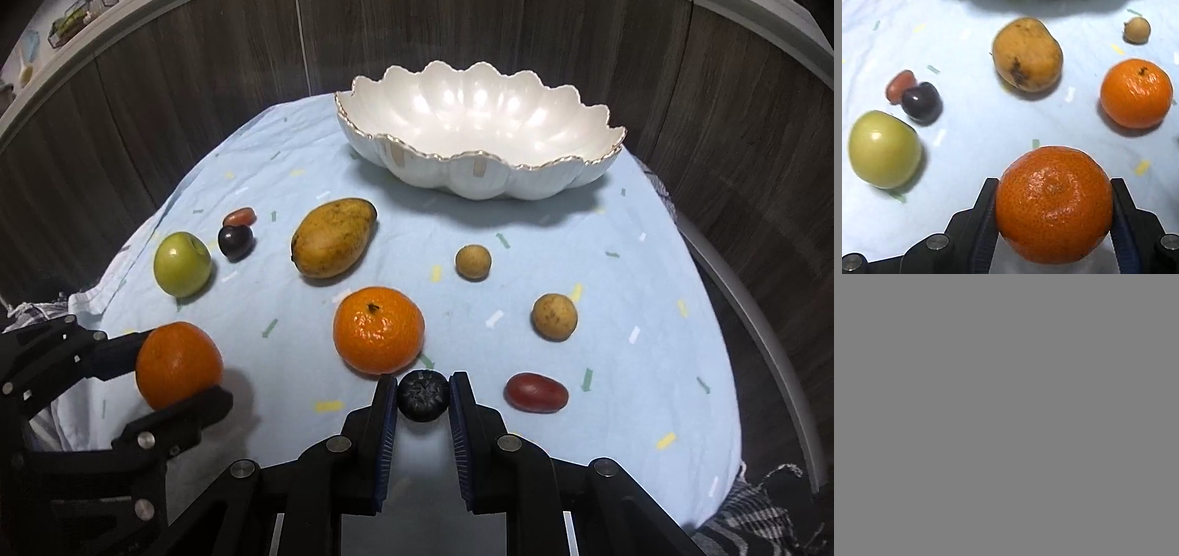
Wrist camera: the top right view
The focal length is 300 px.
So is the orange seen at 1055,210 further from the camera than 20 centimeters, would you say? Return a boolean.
false
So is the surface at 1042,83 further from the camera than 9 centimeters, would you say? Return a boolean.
true
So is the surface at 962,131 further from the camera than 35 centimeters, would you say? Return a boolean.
false
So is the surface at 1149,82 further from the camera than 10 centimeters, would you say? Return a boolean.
true
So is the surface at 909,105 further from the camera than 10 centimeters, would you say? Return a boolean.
true
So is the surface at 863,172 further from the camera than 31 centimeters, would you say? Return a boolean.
false
